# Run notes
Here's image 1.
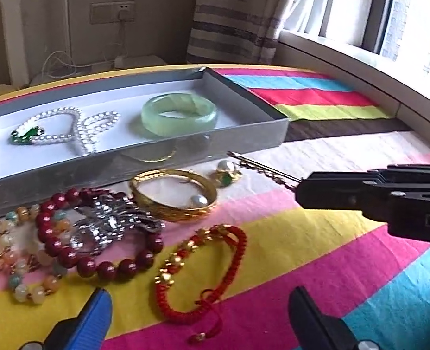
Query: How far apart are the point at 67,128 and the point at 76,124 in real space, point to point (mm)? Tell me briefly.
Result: Around 16 mm, point to point.
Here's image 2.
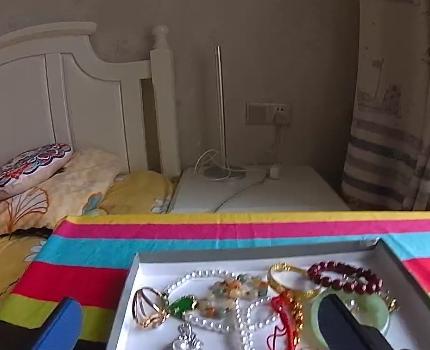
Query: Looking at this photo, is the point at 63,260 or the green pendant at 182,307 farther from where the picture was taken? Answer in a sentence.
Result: The point at 63,260 is more distant.
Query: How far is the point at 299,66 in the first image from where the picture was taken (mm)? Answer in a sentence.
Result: Its depth is about 699 mm.
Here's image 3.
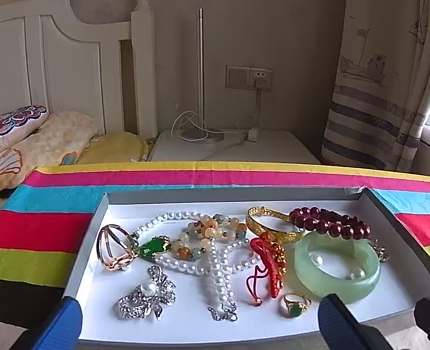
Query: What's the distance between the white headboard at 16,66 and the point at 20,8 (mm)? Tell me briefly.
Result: approx 252 mm
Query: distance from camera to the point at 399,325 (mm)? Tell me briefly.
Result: Approximately 154 mm.
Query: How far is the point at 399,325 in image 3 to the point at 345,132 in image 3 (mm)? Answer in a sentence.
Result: They're about 741 mm apart.
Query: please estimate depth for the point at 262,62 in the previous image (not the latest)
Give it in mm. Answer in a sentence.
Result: It's 1013 mm away.
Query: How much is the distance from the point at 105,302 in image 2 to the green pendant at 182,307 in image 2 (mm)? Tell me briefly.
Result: ~85 mm
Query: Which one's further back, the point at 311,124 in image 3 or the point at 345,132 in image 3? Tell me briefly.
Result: Farther: the point at 311,124 in image 3
